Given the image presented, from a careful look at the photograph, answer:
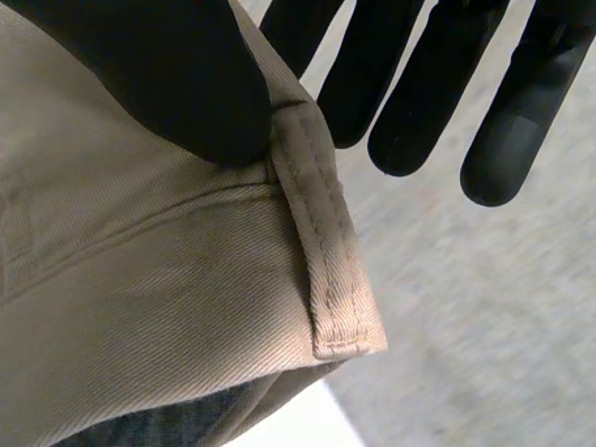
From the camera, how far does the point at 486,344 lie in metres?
0.670

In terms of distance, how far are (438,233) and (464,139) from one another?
0.434 feet

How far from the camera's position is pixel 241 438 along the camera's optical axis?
559 millimetres

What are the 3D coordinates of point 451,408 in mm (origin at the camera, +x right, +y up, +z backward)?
(205, -246, -690)

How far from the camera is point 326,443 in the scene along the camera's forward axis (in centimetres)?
68.1

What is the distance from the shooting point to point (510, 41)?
649 millimetres

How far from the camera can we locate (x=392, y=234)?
71.9 cm

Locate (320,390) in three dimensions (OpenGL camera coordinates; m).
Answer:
(0.034, -0.238, -0.754)

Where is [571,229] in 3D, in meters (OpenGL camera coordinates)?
(0.344, -0.008, -0.625)

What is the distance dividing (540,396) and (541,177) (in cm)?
27.9

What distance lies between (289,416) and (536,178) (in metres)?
0.433

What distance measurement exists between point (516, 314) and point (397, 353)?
0.169 meters

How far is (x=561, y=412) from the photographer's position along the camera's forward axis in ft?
2.082

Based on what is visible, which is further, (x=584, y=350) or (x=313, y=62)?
(x=313, y=62)

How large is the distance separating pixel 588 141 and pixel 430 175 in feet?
0.665

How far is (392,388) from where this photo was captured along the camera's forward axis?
2.371 feet

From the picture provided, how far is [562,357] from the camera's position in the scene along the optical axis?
2.076 ft

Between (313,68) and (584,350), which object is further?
(313,68)

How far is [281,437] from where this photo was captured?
615 mm

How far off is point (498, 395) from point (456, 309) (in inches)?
4.74
